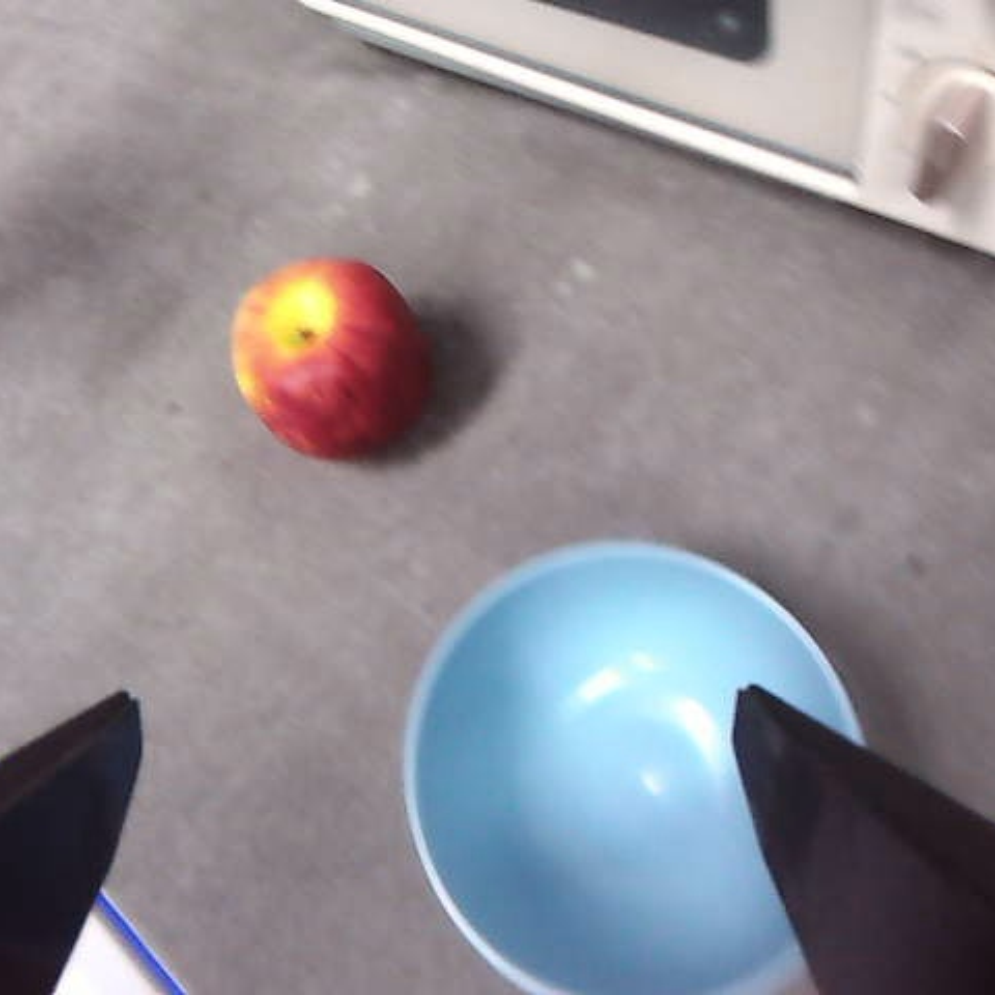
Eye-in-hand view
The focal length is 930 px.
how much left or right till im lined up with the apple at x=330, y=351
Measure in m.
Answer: left 0.038 m
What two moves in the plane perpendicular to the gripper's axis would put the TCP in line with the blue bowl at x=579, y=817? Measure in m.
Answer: right 0.044 m; down 0.129 m
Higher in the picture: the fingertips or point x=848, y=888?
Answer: the fingertips
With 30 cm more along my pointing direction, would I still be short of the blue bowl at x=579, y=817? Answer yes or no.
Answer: no
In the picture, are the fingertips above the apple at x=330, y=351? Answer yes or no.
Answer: no
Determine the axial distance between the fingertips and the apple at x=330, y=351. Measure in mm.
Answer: ~223 mm
